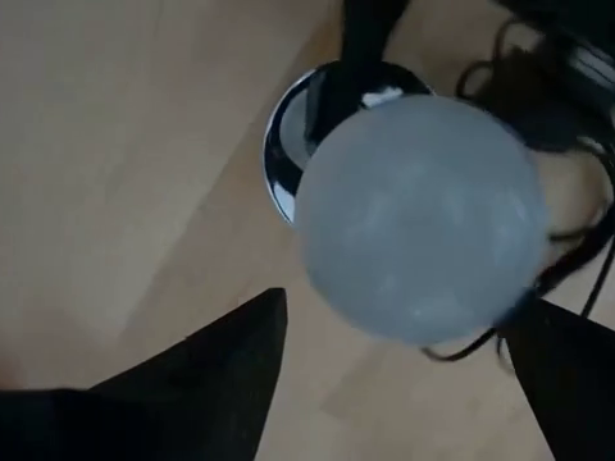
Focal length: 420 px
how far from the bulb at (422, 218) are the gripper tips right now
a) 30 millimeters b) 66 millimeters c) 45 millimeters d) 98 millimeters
a
